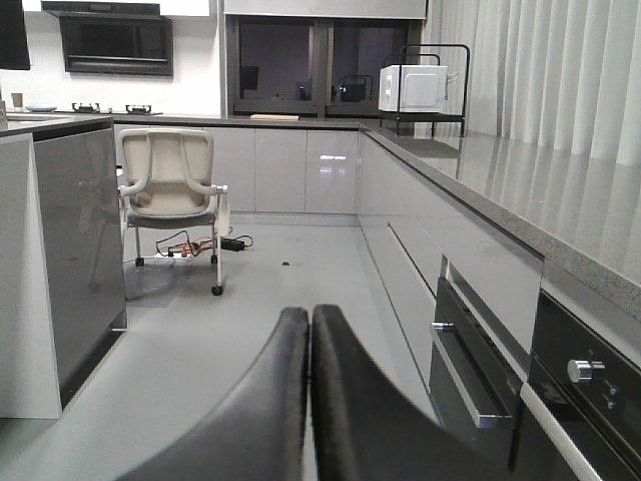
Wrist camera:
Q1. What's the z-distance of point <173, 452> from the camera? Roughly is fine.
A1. Roughly 6 cm from the viewpoint.

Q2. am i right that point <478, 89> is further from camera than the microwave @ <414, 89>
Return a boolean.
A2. true

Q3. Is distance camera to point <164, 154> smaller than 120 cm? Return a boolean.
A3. false

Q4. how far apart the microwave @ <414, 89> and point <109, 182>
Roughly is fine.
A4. The distance is about 157 cm.

